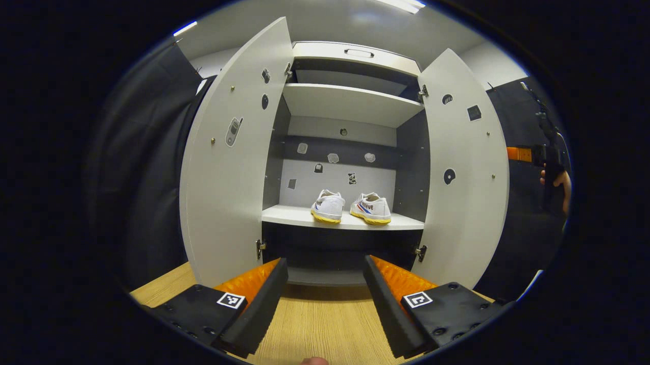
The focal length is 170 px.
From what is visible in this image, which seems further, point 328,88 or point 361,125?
point 361,125

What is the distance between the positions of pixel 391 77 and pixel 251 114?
578mm

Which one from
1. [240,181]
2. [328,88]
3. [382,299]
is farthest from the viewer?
[328,88]

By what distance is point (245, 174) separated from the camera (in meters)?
0.29

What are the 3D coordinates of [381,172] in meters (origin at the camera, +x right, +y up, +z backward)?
(0.259, 0.055, -0.713)

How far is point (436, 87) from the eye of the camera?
1.071ft

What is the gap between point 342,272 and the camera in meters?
0.48

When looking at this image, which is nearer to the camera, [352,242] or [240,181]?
[240,181]

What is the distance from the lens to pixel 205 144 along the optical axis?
0.497 feet

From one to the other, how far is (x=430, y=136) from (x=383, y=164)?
31.2 centimetres

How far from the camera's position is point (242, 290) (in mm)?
75

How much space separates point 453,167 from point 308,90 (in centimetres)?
51.4

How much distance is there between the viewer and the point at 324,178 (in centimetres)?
70.7

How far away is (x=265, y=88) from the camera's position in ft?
0.97

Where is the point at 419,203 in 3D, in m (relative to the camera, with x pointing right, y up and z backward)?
(0.315, -0.077, -0.476)

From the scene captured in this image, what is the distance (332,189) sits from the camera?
71.0 centimetres

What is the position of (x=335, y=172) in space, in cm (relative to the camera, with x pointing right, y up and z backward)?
(4.7, 4.9, -70.7)

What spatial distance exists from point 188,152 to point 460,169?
19.29 inches

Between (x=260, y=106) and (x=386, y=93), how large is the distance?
617mm

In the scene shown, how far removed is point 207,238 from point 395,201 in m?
0.69

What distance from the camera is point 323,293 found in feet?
1.52

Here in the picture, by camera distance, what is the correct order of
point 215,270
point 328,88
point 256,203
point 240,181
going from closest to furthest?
point 215,270 < point 240,181 < point 256,203 < point 328,88
